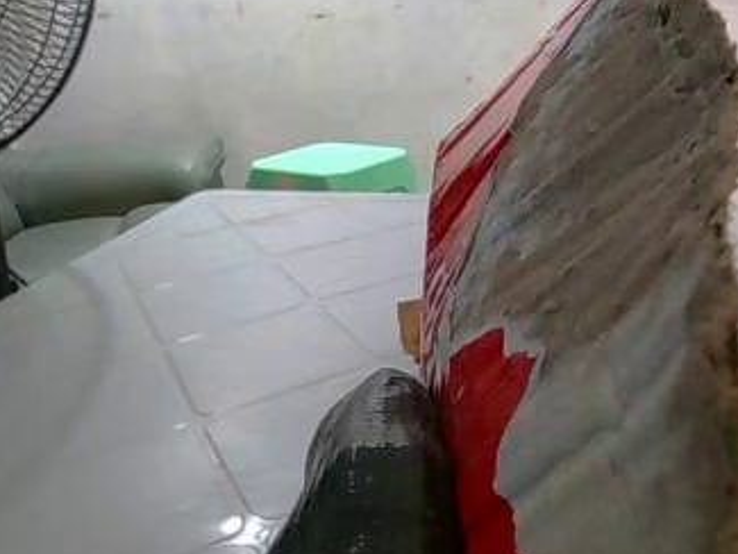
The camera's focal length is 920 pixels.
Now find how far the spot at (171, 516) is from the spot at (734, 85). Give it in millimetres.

356 millimetres

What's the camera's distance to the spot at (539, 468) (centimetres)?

7 centimetres

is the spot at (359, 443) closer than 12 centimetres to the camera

yes

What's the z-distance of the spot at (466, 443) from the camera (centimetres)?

8 centimetres

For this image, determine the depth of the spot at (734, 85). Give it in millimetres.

71 millimetres

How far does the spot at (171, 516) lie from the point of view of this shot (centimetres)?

39 centimetres

